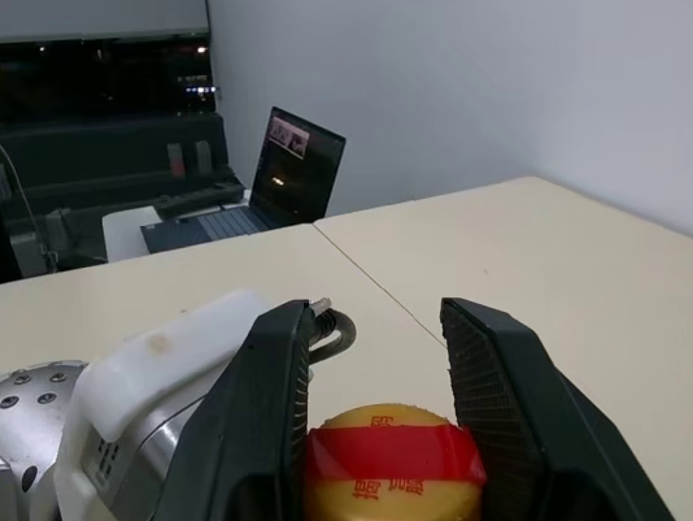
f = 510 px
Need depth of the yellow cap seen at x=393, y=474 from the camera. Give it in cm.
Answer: 7.2
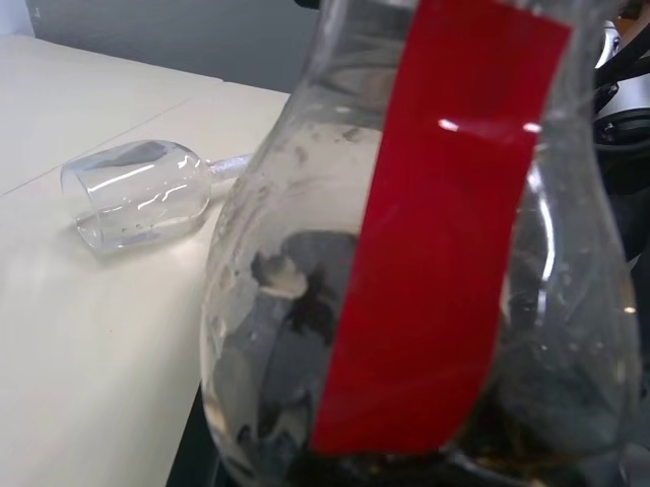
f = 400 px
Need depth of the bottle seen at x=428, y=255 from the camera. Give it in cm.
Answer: 6.4
